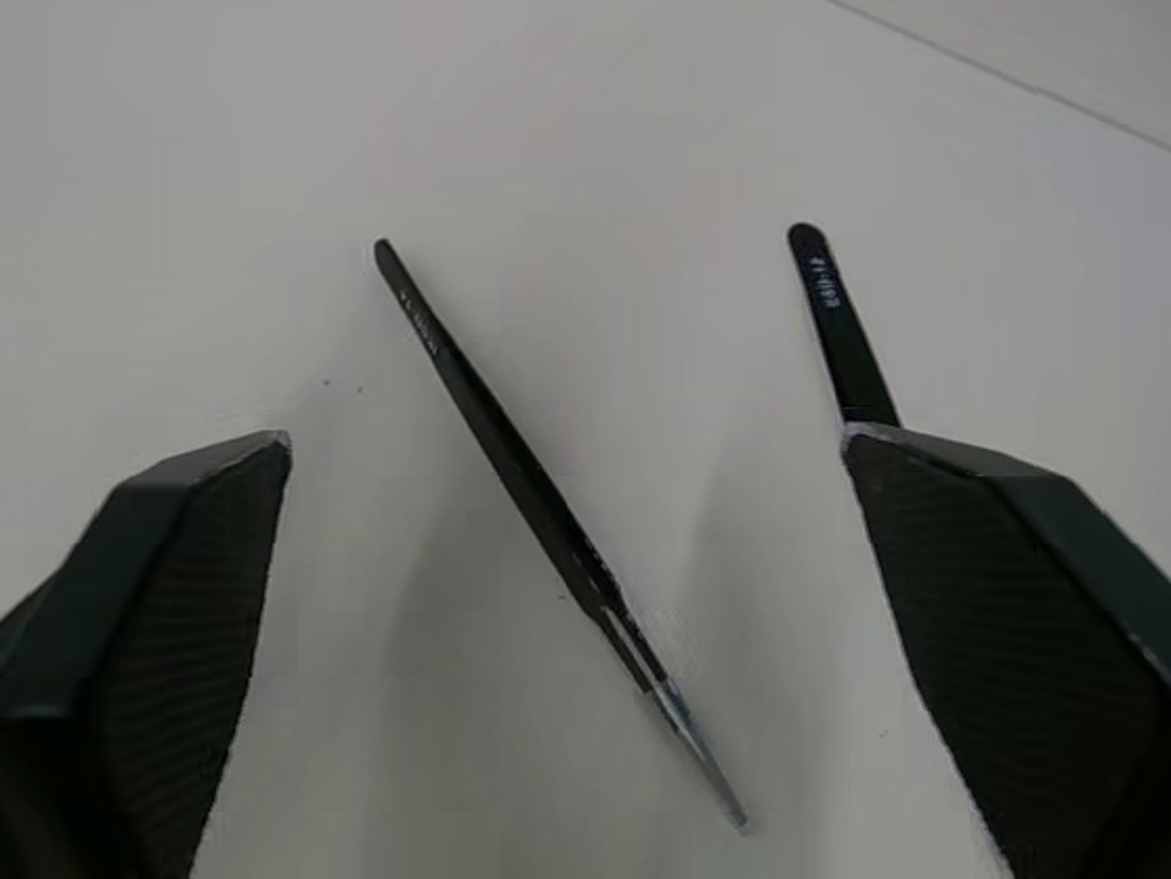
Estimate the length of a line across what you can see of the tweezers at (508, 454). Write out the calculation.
Physical span: about 10.7 cm
Endpoints: (374, 245), (746, 824)
Span in the image = sqrt((746 - 374)^2 + (824 - 245)^2) = 688 px
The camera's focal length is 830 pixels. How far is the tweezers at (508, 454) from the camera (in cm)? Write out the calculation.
Depth = focal length * physical span / span in the image = 830 * 10.7 / 688 = 12.9 cm
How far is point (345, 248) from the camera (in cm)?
14.7
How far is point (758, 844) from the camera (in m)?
0.109
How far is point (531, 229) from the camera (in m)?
0.156
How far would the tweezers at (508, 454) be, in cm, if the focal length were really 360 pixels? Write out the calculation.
Depth = focal length * physical span / span in the image = 360 * 10.7 / 688 = 5.6 cm
